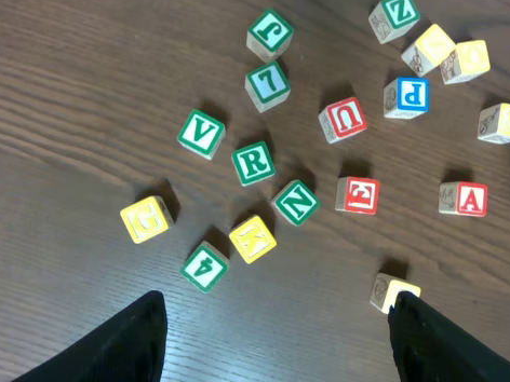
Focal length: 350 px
> Is the yellow block at pixel [435, 45] to the gripper's left or to its right?
Right.
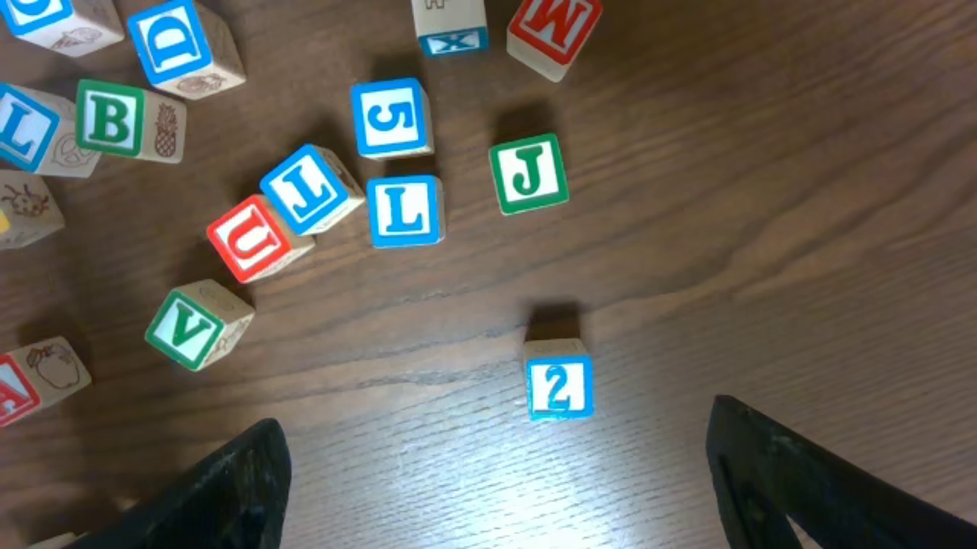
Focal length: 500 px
> Is the cube at pixel [180, 35] to the gripper's left or to its right?
Left.
